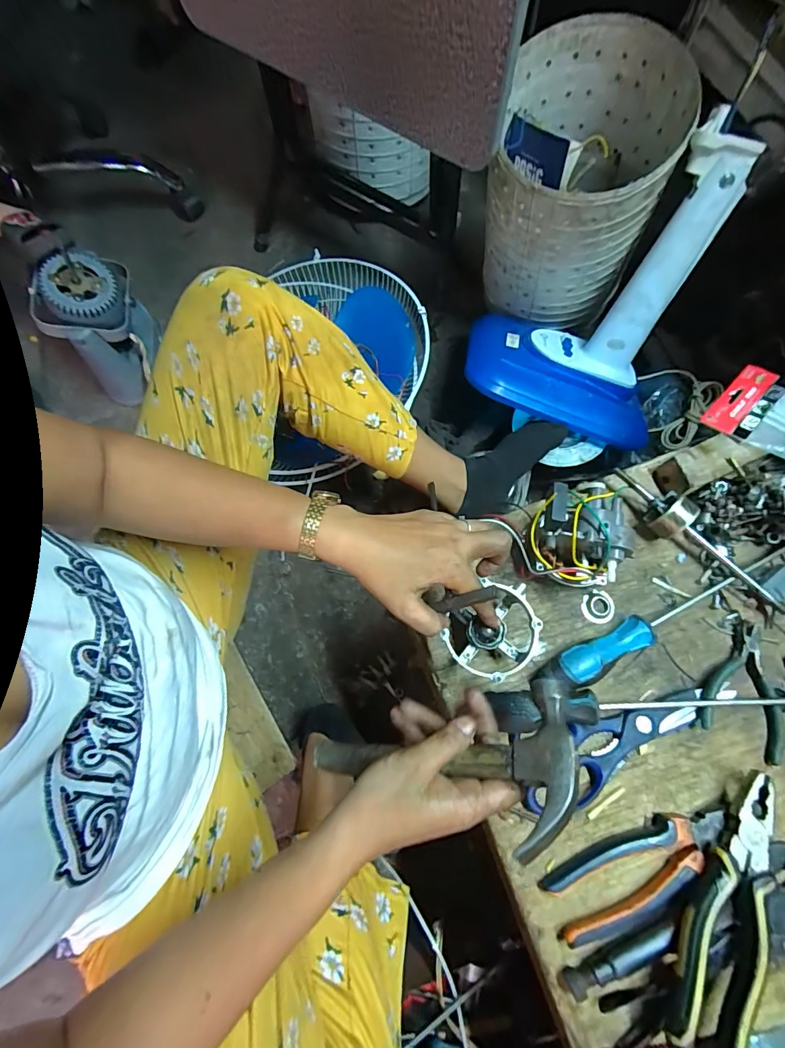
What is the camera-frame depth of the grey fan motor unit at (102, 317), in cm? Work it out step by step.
Edges: (37, 263), (150, 373)
Actual size across the view ≈ 28.2 cm
Size in pixels = √((150 − 37)² + (373 − 263)²) = 158 px
Focal length ≈ 440 px
Distance = focal length × actual size / size in pixels = 440 × 28.2 / 158 = 78.5 cm
